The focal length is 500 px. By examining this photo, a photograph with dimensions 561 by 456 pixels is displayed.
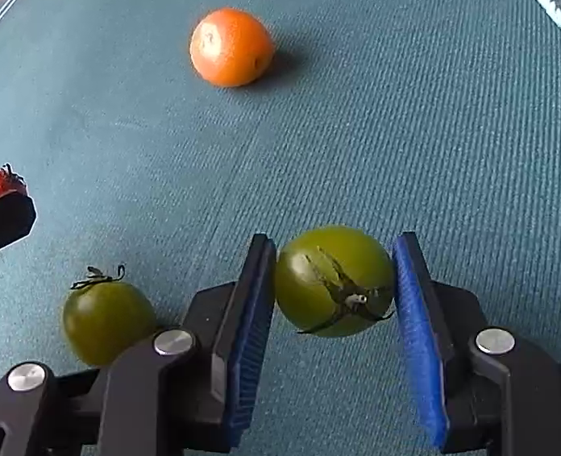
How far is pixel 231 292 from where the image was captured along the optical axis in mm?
104

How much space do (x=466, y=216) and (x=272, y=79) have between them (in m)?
0.117

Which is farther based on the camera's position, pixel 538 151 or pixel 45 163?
pixel 45 163

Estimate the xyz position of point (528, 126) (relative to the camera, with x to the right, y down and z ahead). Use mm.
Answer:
(92, -35, 165)

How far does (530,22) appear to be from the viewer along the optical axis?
0.610 feet

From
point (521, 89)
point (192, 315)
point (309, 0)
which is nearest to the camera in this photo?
point (192, 315)

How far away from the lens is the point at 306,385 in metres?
0.155

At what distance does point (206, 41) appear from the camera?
21.5 centimetres

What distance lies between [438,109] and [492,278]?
74 millimetres

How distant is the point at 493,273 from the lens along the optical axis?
147mm

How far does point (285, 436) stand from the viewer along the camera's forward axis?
0.489ft

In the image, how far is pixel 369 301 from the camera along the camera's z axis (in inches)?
4.45

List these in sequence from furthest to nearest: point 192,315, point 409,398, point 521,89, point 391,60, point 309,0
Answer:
point 309,0, point 391,60, point 521,89, point 409,398, point 192,315

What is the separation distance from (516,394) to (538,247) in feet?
0.297

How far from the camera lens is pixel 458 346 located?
82 millimetres

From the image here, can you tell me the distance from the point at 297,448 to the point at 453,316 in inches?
3.19

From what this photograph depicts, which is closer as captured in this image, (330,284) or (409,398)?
(330,284)

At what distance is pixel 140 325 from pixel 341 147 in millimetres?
102

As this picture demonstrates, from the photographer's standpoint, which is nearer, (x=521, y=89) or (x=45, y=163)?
(x=521, y=89)

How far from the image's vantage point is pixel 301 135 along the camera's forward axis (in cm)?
20.4

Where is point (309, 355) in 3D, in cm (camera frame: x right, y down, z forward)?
(0.9, 4.2, 15.9)

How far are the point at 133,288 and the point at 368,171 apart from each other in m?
0.097

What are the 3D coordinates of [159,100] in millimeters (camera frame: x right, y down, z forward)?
(-65, -65, 250)
